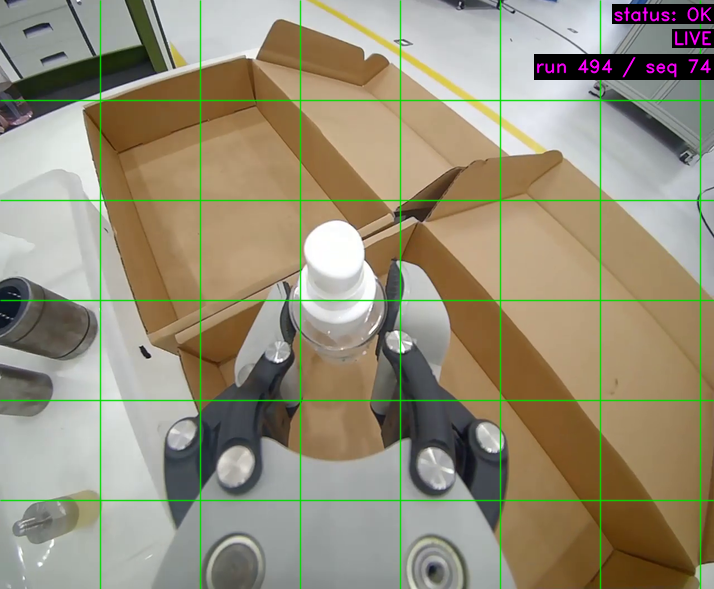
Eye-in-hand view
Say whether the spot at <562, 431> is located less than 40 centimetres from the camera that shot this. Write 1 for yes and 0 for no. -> 1
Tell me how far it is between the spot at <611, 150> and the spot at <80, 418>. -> 230.9 centimetres.
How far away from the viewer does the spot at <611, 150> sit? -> 141.7 centimetres.
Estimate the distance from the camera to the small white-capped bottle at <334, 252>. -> 7.7 centimetres.
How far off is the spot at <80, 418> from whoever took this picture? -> 20.8 centimetres.
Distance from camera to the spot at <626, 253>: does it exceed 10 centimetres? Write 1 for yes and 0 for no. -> 1
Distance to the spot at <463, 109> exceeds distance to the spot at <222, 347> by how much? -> 123.5 centimetres.
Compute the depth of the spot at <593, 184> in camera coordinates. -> 29.4 centimetres.
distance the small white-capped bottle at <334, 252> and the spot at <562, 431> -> 23.6 centimetres.
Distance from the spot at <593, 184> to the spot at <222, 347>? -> 43.3 centimetres.
